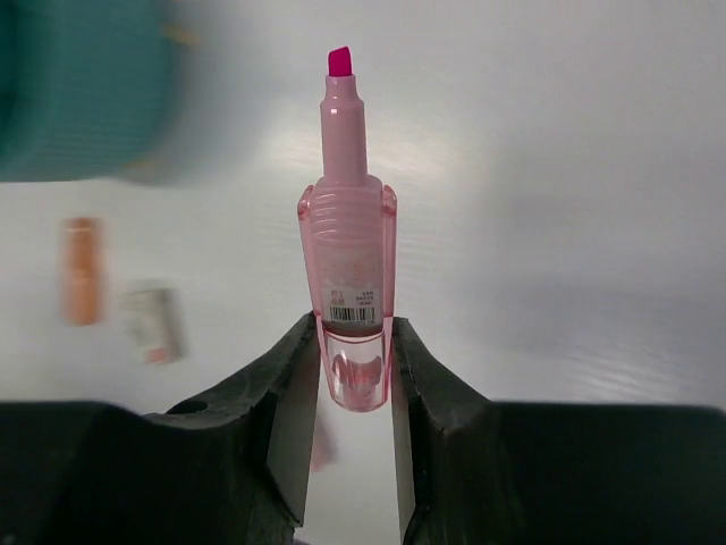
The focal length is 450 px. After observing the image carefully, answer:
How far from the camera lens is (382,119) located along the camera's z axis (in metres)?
0.251

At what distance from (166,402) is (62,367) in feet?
0.403

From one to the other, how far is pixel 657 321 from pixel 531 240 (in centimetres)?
7.2

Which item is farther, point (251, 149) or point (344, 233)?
point (251, 149)

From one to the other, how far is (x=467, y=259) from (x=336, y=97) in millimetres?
156

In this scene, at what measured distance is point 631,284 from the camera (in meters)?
0.219

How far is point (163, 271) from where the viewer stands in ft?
1.088

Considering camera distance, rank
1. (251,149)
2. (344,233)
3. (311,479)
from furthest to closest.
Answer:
(311,479), (251,149), (344,233)

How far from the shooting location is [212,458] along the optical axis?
0.049 metres

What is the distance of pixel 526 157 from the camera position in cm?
22.7

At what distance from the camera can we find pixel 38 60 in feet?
0.717

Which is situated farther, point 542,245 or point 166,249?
point 166,249

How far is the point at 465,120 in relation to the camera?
0.235 metres

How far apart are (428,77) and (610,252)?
13.1cm

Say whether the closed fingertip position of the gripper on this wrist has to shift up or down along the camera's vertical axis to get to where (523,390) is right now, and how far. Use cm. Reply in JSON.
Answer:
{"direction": "down", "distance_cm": 4.8}

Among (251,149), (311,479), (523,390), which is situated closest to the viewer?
(523,390)

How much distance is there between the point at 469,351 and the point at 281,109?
7.25 inches

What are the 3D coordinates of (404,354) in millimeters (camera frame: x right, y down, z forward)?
(7, 20, 105)

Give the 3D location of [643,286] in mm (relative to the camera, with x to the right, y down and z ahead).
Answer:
(133, 9, 218)

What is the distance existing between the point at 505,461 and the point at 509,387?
0.235 m

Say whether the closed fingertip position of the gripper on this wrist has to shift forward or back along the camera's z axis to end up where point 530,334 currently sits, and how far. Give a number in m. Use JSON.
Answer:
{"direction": "forward", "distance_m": 0.092}

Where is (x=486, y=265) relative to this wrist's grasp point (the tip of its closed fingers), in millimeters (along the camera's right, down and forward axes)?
(68, -21, 95)

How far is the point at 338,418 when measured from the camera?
11.62 inches

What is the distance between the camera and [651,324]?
0.219m

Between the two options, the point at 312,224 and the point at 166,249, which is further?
the point at 166,249

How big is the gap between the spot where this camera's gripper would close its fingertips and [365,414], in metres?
0.157

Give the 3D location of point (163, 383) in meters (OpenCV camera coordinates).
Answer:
(-0.166, 0.091, 0.352)
